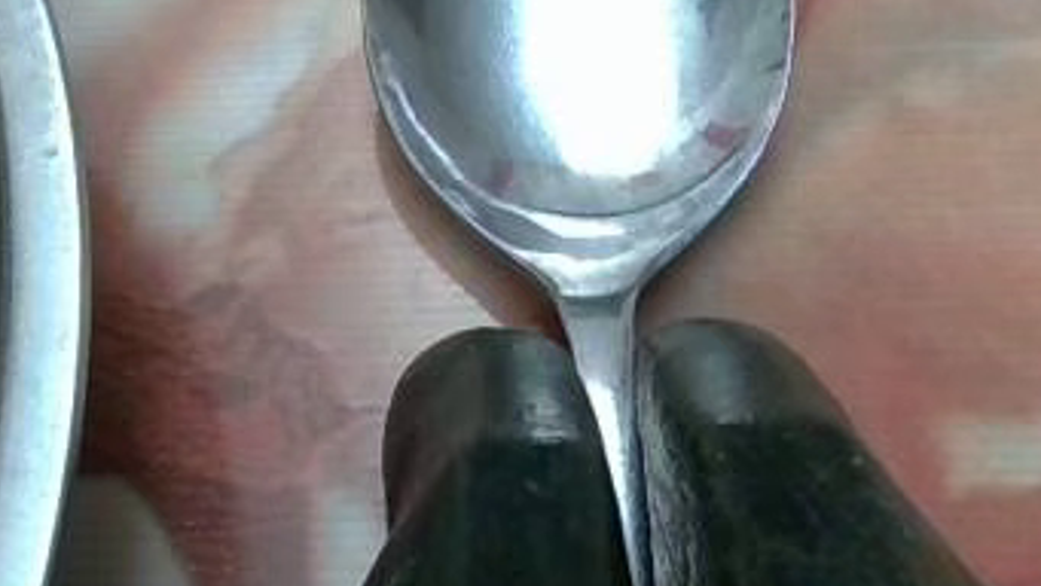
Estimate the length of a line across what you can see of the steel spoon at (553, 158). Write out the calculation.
Physical span ~ 3.3 cm
Edge pixels: (383, 115), (727, 202)
Span in pixels = sqrt((727 - 383)**2 + (202 - 115)**2) = 355 px
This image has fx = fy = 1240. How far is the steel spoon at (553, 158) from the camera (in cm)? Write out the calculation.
Depth = focal length * physical span / span in pixels = 1240 * 3.3 / 355 = 11.5 cm
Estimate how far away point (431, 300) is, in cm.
10.9
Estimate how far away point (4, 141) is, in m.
0.082
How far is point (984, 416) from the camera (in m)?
0.105
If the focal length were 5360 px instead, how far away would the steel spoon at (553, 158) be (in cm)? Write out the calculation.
Depth = focal length * physical span / span in pixels = 5360 * 3.3 / 355 = 49.8 cm
